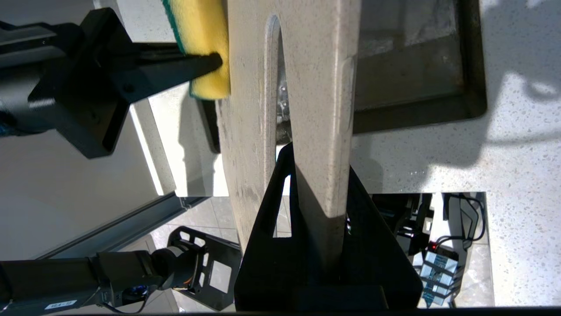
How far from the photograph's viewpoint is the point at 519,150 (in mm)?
351

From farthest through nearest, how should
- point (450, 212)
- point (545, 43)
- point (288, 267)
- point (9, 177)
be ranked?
1. point (450, 212)
2. point (9, 177)
3. point (545, 43)
4. point (288, 267)

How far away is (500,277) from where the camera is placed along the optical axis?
40.3 centimetres

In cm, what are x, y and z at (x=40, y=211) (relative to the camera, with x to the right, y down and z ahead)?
(-49.1, 10.5, 56.3)

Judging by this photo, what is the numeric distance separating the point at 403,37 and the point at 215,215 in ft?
5.759

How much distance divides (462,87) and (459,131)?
0.645 ft

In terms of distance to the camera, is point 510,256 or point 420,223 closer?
point 510,256

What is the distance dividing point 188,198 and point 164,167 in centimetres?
11.4

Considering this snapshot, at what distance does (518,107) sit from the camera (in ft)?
1.117

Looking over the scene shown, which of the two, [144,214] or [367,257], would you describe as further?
[144,214]

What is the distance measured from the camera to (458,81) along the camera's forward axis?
52.3cm

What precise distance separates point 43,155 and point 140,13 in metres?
0.368

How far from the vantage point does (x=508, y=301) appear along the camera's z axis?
1.326 feet

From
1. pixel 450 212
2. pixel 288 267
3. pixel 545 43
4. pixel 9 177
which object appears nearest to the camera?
pixel 288 267

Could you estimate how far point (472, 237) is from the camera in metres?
0.986

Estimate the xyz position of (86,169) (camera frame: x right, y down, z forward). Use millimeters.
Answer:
(-432, 22, 615)

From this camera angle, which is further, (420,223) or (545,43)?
(420,223)

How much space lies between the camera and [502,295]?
407 mm

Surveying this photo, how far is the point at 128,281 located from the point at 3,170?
314 millimetres

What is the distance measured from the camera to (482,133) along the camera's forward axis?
36.5cm

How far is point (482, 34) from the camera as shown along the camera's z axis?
34.2 centimetres

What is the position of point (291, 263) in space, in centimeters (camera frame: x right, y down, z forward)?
(0.2, 2.9, 7.8)

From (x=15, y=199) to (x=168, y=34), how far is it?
17.45 inches
